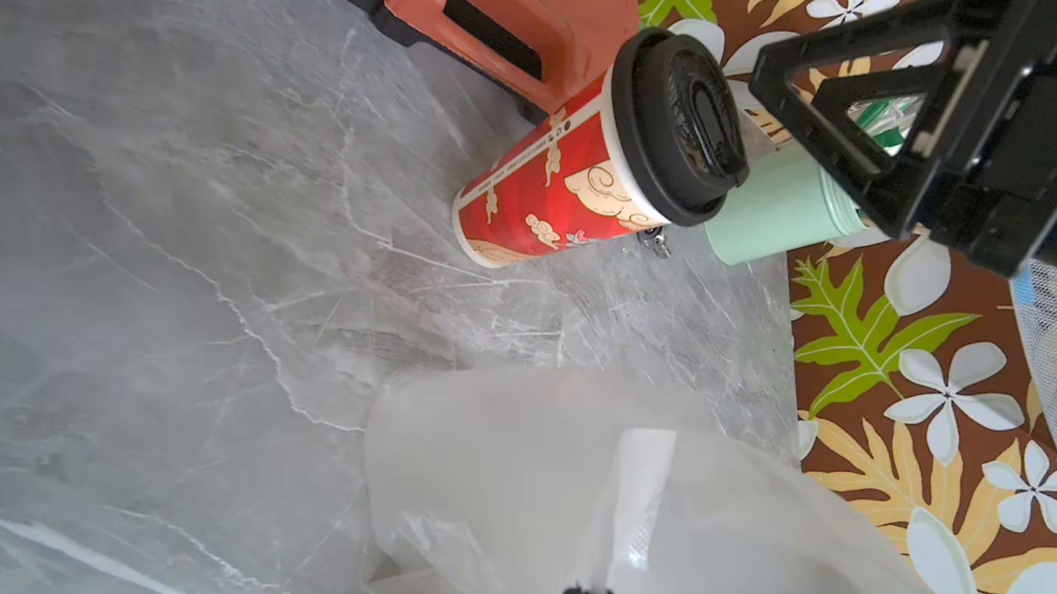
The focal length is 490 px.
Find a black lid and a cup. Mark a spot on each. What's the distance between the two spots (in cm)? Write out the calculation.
Black lid: pixel (673, 103), depth ≈ 21.4 cm
Cup: pixel (634, 160), depth ≈ 21.7 cm
Gap across the image ≈ 2.8 cm
Depth gap = 21.7 - 21.4 = 0.3 cm
Distance = sqrt(gap across the image^2 + depth gap^2) = sqrt(2.8^2 + 0.3^2) = 2.8 cm
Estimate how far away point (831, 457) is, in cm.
73.4
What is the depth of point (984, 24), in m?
0.126
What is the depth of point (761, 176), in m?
0.540
